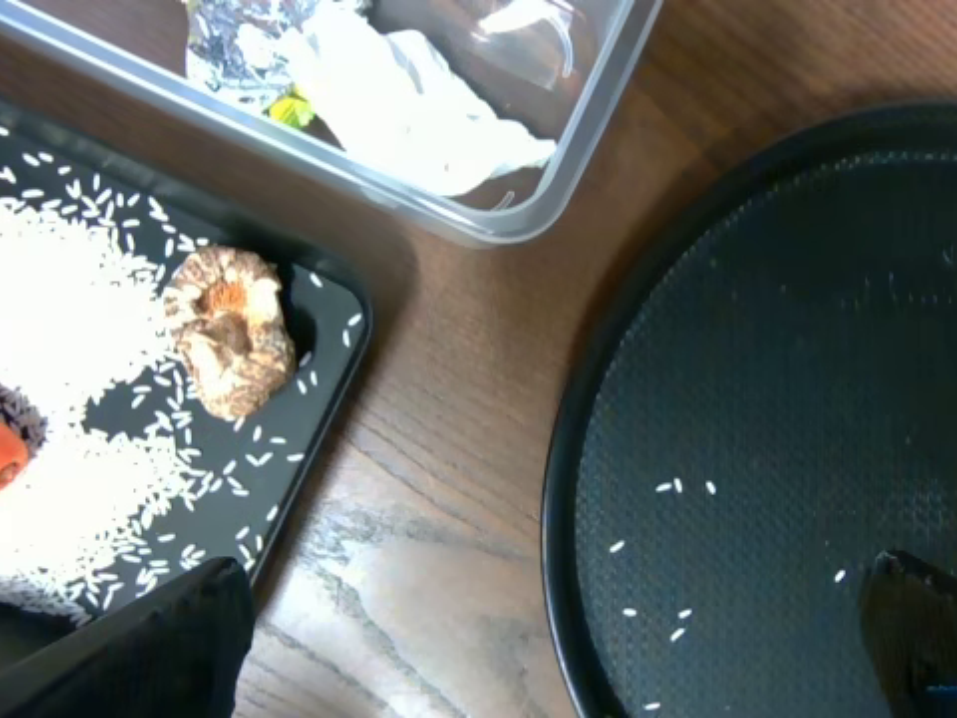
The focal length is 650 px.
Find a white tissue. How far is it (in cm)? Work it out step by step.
Pixel: (415, 126)
Edge pixels: (363, 162), (446, 60)
Size in pixels = √((446 - 363)² + (162 - 60)²) = 132 px
Physical size ≈ 5.2 cm
Distance from the camera = focal length × physical size / size in pixels = 650 × 5.2 / 132 = 25.6 cm
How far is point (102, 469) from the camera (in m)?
0.251
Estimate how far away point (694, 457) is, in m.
0.280
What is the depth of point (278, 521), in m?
0.257
